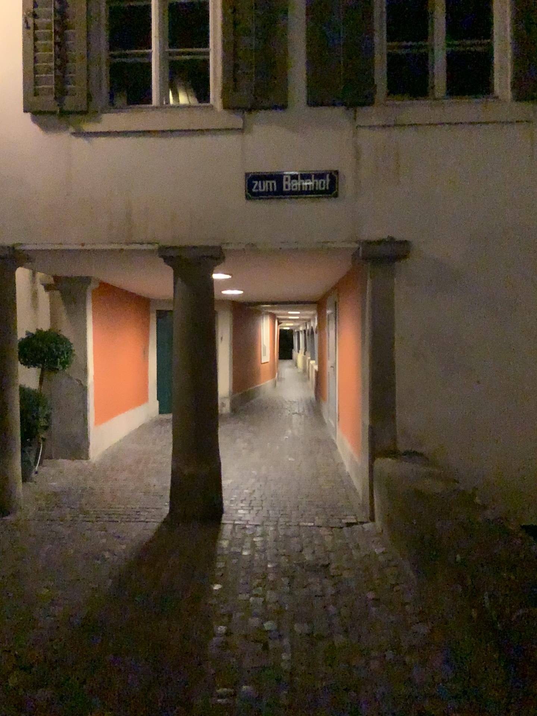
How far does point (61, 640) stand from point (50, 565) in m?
1.00

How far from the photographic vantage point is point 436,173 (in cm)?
478

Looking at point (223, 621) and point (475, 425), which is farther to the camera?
point (475, 425)

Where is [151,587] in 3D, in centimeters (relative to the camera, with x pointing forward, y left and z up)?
(353, 69, -142)

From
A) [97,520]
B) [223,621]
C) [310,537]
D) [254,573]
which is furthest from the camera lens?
[97,520]

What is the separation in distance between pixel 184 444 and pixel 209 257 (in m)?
1.57

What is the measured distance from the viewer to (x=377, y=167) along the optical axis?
4.78m

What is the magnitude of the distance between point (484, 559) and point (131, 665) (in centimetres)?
167

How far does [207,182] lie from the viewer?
4.80 meters

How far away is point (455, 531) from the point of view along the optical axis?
9.64ft

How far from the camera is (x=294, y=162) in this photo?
15.8ft

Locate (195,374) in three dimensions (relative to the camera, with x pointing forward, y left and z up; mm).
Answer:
(4863, 588, -203)

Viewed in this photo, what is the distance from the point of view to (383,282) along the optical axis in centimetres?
476

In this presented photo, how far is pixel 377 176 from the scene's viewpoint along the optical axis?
4.77 metres

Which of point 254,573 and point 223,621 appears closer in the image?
point 223,621

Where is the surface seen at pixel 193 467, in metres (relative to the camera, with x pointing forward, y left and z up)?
(4.86, 0.61, -0.96)

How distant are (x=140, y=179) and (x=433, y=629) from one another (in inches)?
152

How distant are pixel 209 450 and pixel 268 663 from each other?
7.47 feet

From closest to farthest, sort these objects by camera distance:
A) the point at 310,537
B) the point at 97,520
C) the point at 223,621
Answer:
the point at 223,621 < the point at 310,537 < the point at 97,520

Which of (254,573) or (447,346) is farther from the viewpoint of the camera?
(447,346)

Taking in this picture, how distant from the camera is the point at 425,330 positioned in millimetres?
4781

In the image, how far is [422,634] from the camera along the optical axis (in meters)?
2.99

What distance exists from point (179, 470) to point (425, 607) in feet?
8.24
